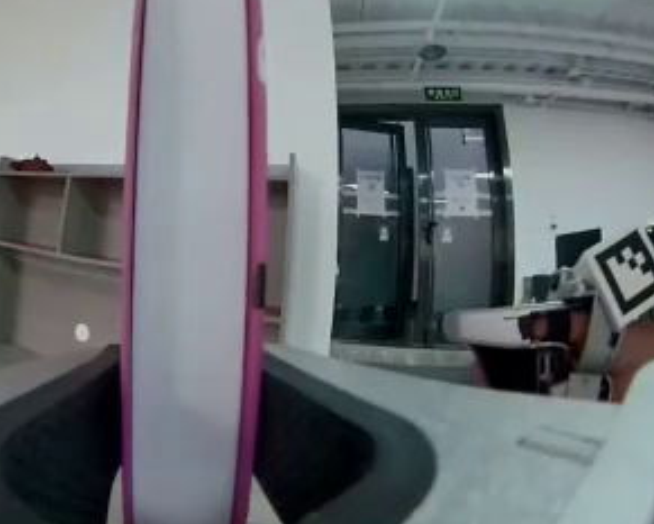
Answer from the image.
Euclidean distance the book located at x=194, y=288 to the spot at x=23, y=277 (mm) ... 1123
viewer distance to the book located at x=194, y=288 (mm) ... 74
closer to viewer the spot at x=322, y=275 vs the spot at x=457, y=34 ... spot at x=322, y=275
